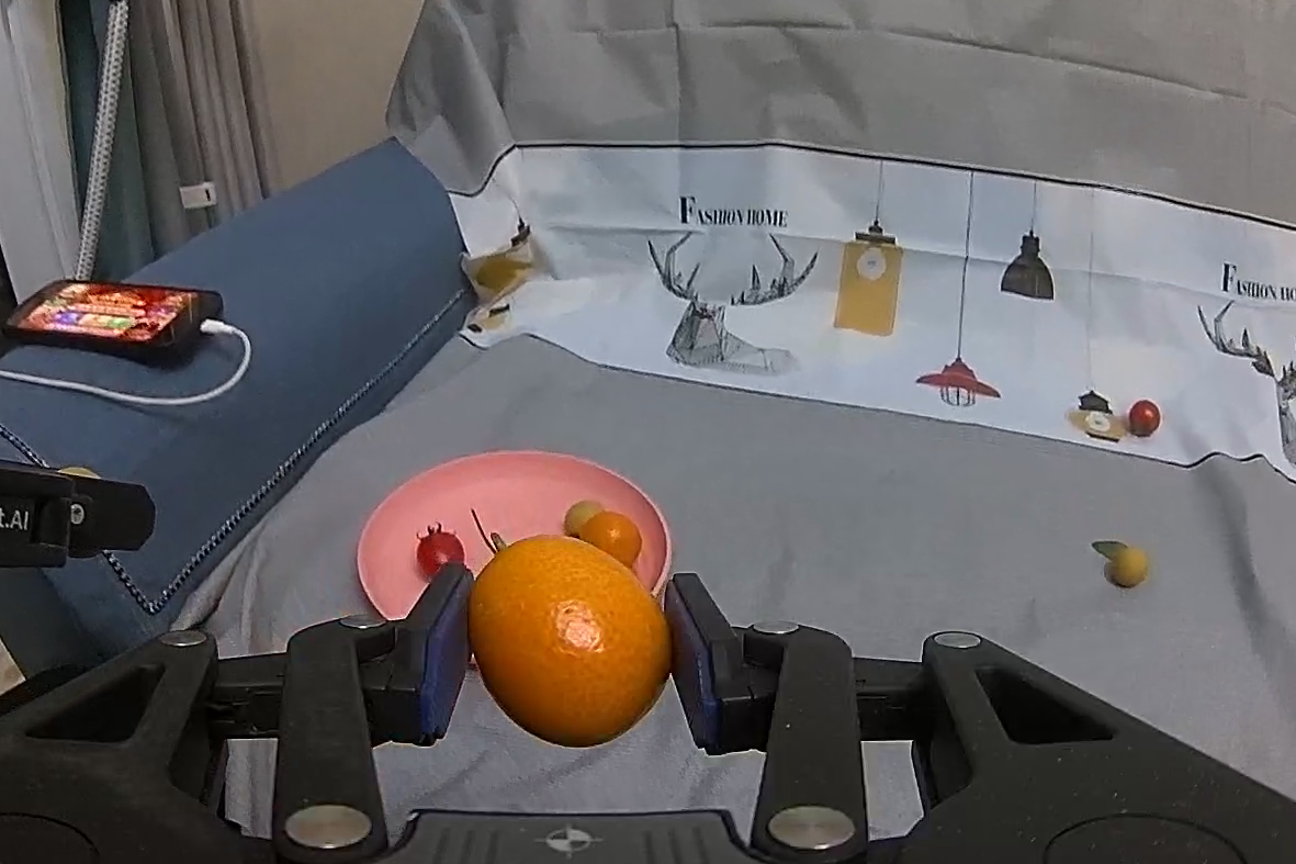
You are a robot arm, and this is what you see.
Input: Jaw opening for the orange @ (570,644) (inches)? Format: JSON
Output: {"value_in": 1.3}
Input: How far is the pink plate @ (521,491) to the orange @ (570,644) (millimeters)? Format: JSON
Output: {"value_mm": 471}
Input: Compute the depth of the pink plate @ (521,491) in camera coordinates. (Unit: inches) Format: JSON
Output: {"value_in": 23.1}
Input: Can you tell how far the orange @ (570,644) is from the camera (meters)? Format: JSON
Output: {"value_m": 0.118}
